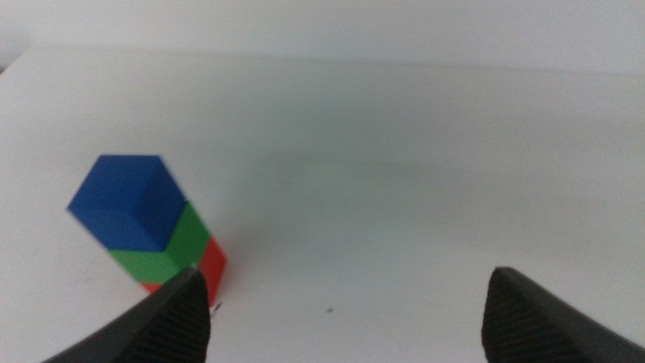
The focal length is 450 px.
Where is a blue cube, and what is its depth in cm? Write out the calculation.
Pixel: (128, 202)
Edge pixels: (87, 174), (173, 227)
Apparent size = √((173 − 87)² + (227 − 174)²) = 101 px
Actual size ≈ 6.8 cm
Depth = focal length × actual size / apparent size = 450 × 6.8 / 101 = 30.3 cm
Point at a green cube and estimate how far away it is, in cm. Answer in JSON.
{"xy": [151, 266], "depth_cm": 35.2}
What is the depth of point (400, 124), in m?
0.525
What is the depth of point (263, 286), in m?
0.414
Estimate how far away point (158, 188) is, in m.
0.319
